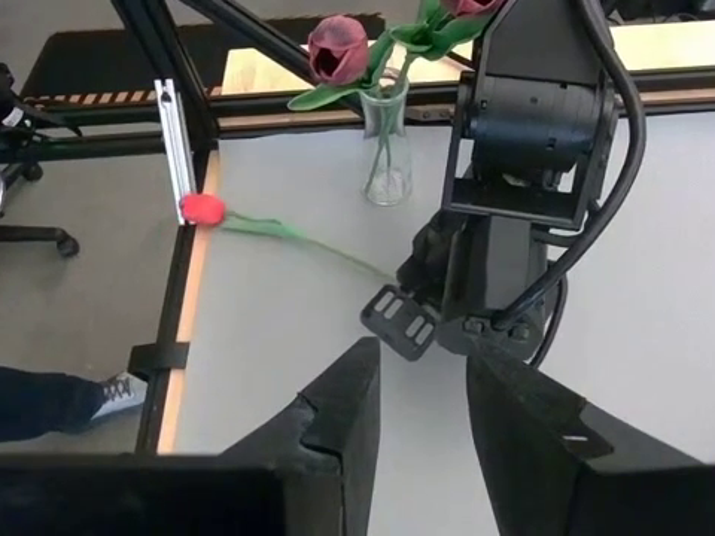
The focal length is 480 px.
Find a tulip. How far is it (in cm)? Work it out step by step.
Location: (337, 37)
Edges: (310, 53), (367, 47)
Size in the image = sqrt((367 - 310)^2 + (53 - 47)^2) = 57 px
Physical size ≈ 2.9 cm
Distance from the camera = focal length * physical size / size in the image = 480 * 2.9 / 57 = 24.4 cm
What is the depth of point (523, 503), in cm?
7.4
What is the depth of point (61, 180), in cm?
164.6
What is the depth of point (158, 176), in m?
1.63
